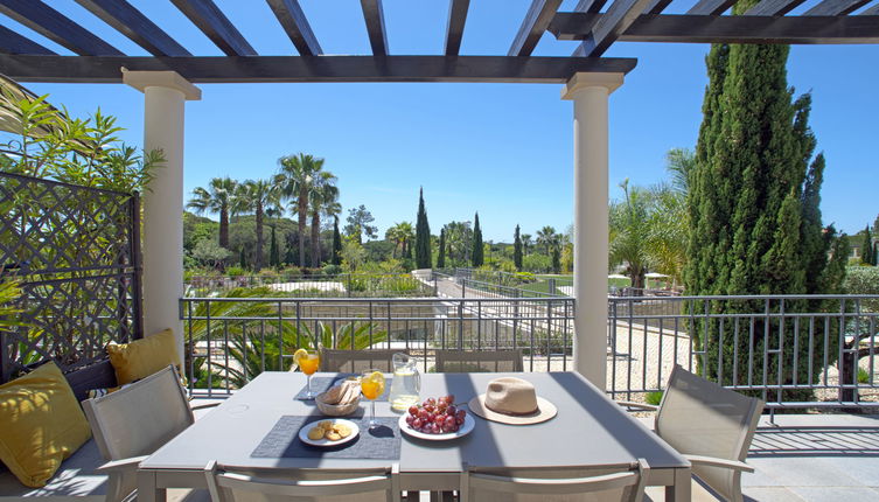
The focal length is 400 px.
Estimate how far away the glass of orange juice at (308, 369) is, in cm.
162.8
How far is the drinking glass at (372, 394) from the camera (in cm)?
137.3
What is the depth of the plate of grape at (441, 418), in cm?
130.2
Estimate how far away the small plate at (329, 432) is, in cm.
128.1
